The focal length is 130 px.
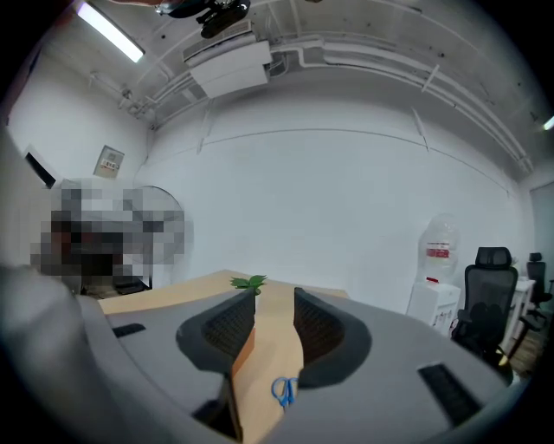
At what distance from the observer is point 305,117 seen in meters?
1.072

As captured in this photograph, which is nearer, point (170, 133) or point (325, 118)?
point (325, 118)

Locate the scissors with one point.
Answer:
(283, 390)

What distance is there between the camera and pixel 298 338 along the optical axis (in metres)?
0.358

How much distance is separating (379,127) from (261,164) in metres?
1.208

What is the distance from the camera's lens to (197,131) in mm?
1426

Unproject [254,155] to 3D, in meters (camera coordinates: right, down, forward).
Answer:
(-0.204, -0.657, 1.139)

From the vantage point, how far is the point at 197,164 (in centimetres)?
132.1

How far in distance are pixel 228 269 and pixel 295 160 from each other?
1089mm

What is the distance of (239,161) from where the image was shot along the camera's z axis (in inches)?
46.14

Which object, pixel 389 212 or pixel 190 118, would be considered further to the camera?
pixel 190 118

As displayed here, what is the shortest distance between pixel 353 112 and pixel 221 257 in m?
1.916

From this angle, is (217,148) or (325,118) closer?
(325,118)

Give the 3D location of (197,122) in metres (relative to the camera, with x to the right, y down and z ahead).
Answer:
(-1.168, -1.523, 1.470)

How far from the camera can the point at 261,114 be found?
1.202 m

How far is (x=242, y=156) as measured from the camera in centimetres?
117.1

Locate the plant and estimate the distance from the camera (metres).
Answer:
(251, 282), 0.526 metres

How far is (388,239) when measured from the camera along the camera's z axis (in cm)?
79.5

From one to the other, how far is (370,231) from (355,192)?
314mm
